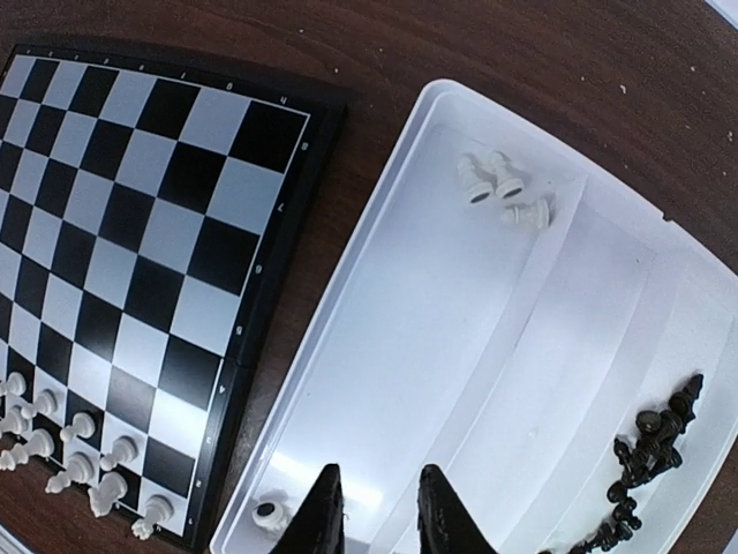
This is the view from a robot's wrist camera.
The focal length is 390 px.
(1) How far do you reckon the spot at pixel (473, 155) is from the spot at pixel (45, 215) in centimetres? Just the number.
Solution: 25.5
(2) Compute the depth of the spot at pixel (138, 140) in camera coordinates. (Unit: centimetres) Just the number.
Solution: 17.9
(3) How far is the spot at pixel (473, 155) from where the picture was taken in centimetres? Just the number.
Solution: 19.5
